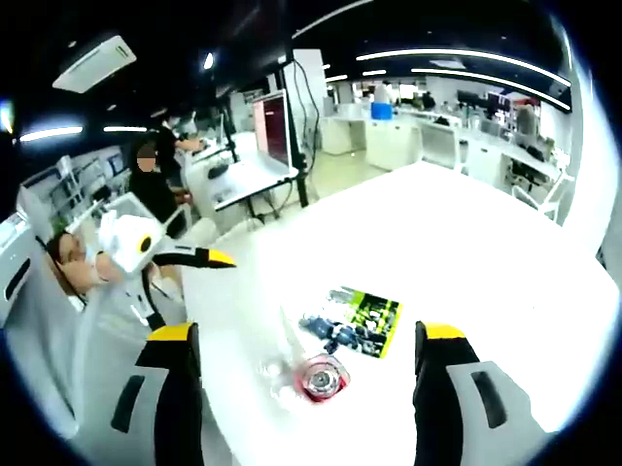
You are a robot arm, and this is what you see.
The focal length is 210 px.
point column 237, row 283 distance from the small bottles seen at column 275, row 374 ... 30.4 cm
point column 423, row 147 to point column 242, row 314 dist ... 199.8 cm
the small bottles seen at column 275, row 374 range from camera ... 16.9 cm
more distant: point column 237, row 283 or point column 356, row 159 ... Point column 356, row 159
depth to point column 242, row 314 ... 37.5 cm
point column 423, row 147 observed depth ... 160.7 cm
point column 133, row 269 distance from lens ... 19.1 cm
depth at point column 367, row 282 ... 39.5 cm
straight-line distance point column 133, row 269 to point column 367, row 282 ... 40.2 cm
